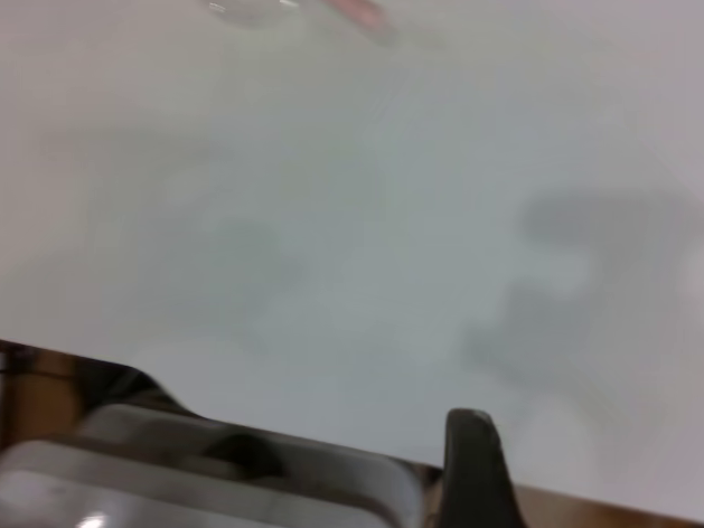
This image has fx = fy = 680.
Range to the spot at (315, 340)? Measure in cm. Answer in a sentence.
The distance from the camera to the spot at (315, 340) comes out to 43.8 cm.

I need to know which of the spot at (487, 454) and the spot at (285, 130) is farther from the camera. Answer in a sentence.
Of the spot at (487, 454) and the spot at (285, 130), the more distant from the viewpoint is the spot at (285, 130).

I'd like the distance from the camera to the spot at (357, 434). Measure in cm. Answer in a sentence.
From the look of it, the spot at (357, 434) is 43.7 cm from the camera.

